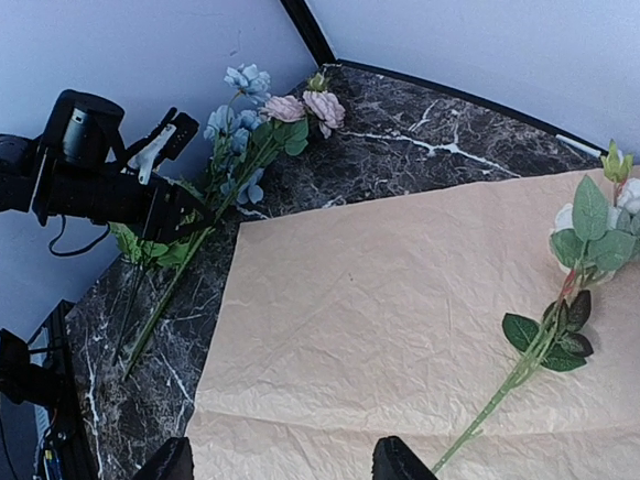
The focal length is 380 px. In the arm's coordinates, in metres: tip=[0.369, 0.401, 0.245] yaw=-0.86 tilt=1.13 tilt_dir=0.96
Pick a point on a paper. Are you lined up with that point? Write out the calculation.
Paper: pixel (359, 335)
Going straight down, the gripper lands at: (412, 476)
Offset right in the image ≈ -0.034 m
Offset up in the image ≈ 0.135 m
Image right, in the arm's axes = (cos(yaw), sin(yaw)) = (cos(-0.86), sin(-0.86)) = (0.652, -0.758)
Image up, in the arm's axes = (-sin(yaw), cos(yaw)) = (0.758, 0.652)
Move = offset right * image right + offset up * image up = -0.034 * (0.652, -0.758) + 0.135 * (0.758, 0.652) = (0.080, 0.114) m
Goal = tip + move = (0.369, 0.401) + (0.080, 0.114) = (0.449, 0.515) m
Length of the move = sqrt(0.080^2 + 0.114^2) = 0.139 m
Lined up (within 0.02 m)? 0.139 >= 0.02, so no
